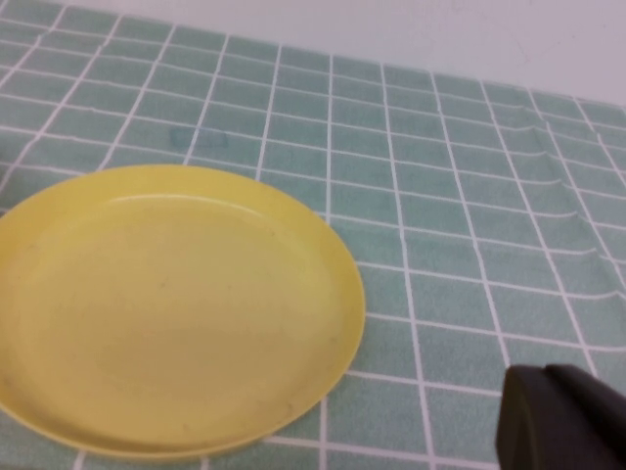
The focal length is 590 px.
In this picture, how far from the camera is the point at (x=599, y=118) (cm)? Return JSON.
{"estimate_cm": 53.1}
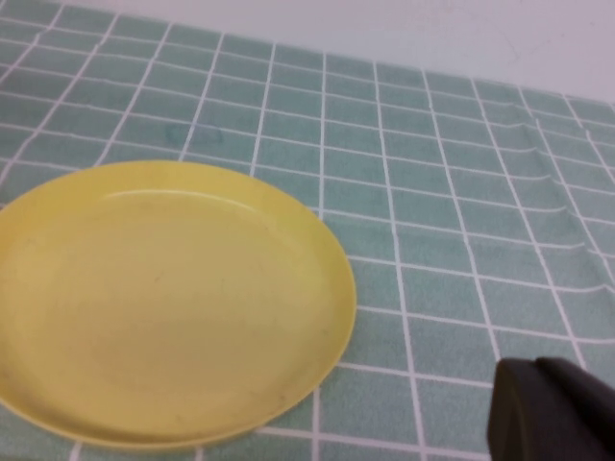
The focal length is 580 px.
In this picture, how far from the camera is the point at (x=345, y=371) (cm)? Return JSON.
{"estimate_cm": 28.8}
